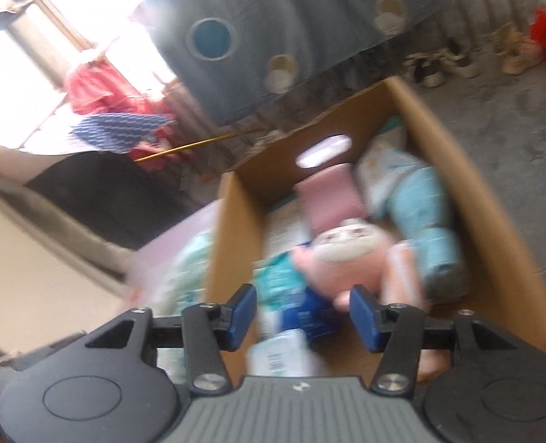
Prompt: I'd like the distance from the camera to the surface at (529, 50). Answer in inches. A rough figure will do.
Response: 34

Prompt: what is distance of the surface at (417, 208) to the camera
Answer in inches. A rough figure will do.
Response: 12

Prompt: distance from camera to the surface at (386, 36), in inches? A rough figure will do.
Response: 46

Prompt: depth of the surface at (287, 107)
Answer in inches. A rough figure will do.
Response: 64

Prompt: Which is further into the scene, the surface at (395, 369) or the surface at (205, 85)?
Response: surface at (205, 85)

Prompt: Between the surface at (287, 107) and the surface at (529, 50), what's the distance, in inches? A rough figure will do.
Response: 52

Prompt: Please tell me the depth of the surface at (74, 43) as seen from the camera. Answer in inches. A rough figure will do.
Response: 59

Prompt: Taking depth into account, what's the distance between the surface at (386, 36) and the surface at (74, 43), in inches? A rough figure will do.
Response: 76

